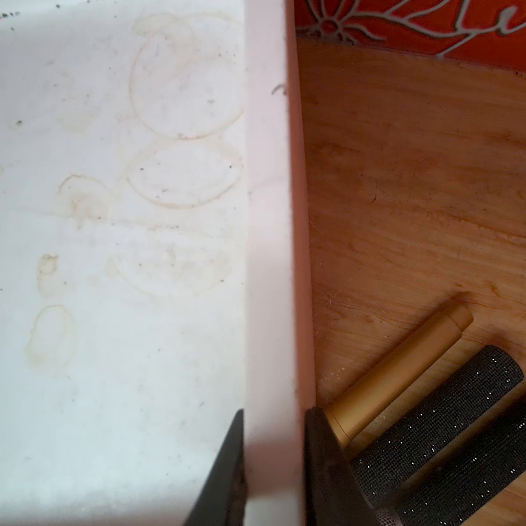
(1) How far ahead of the fingertips, along the approach axis, is the black glitter microphone at 447,411? Measure in inches. No need to be exact. Answer in JSON.
Solution: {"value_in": 5}
(2) Align with the black glitter microphone at 447,411: left or right? Answer in JSON.
Solution: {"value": "right"}
